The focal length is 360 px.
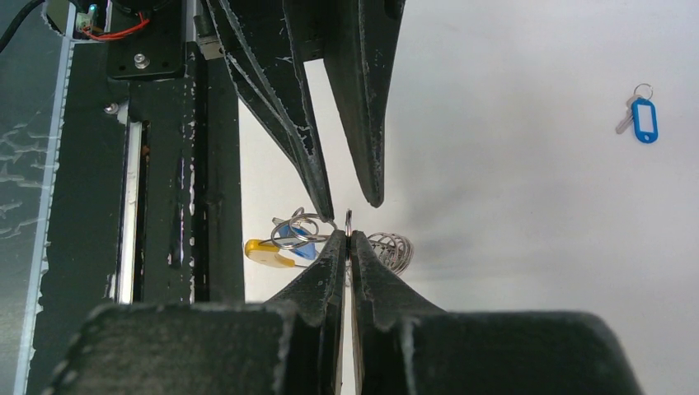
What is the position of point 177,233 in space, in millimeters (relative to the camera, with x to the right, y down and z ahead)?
(-148, 30, 299)

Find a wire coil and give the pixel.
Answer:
(387, 249)

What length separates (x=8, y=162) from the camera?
308mm

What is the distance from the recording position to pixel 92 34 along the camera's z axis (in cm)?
34.7

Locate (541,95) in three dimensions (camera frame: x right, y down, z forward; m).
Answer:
(0.191, -0.104, 0.357)

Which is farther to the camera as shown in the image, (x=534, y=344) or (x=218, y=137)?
(x=218, y=137)

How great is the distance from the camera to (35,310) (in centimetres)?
27.5

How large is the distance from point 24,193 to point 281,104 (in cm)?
31.3

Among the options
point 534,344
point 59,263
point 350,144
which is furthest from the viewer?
point 59,263

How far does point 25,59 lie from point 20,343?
0.861ft

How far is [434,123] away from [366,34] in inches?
9.31

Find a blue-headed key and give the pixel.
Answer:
[307, 247]

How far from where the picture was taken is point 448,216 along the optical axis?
12.41 inches

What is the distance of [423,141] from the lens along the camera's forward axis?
33.6 cm

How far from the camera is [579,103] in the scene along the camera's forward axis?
1.172 feet

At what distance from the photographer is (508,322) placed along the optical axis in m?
0.033

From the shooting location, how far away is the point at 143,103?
334 millimetres

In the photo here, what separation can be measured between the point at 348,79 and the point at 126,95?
0.298 meters

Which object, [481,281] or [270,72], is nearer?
[270,72]
